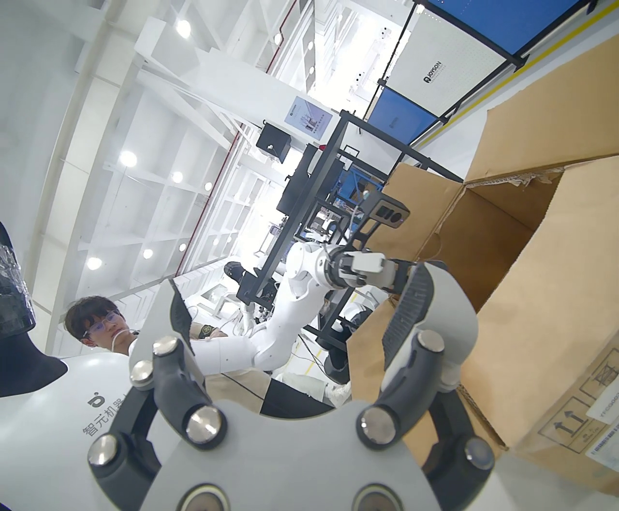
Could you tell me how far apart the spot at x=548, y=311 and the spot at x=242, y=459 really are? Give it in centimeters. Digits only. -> 23.5
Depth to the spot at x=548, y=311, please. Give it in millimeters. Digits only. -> 170
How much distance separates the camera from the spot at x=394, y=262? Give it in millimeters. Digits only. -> 341
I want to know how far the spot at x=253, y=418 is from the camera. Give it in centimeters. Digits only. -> 6.2
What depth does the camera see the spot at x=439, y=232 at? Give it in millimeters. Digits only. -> 411
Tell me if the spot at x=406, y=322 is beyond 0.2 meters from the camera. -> No.
